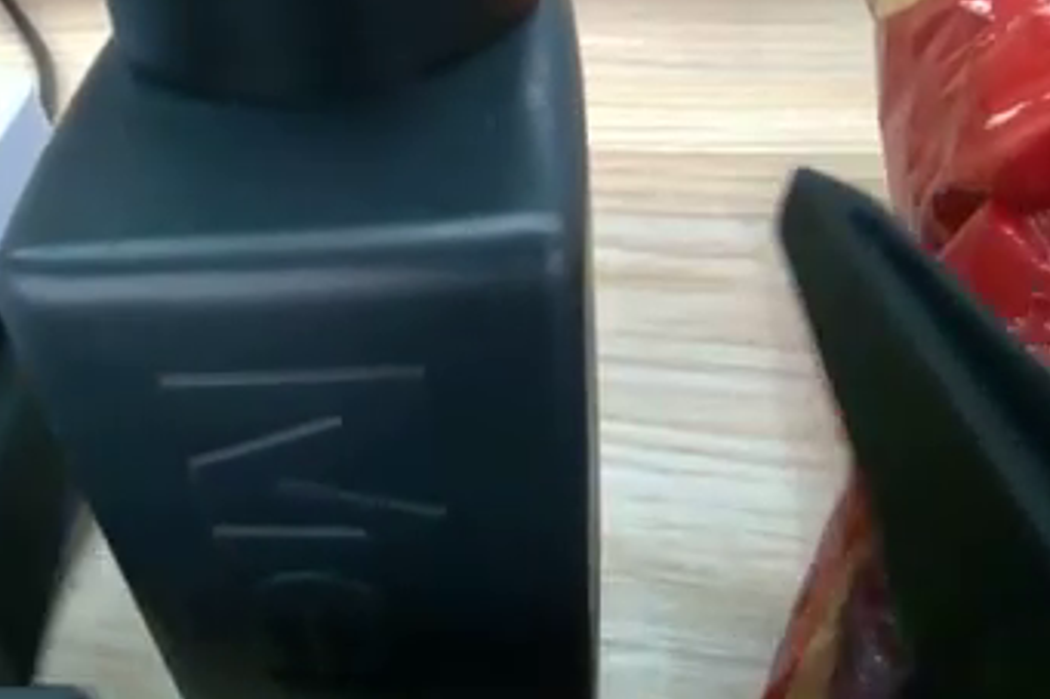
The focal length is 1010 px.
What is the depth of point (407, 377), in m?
0.061
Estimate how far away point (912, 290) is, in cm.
10.7
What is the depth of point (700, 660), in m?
0.139
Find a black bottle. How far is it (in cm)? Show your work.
Pixel: (290, 275)
Edges: (10, 234), (586, 234)
Span in the image = 586 - 10 = 576 px
Real span ≈ 3.5 cm
Distance from the camera = focal length * real span / span in the image = 1010 * 3.5 / 576 = 6.1 cm
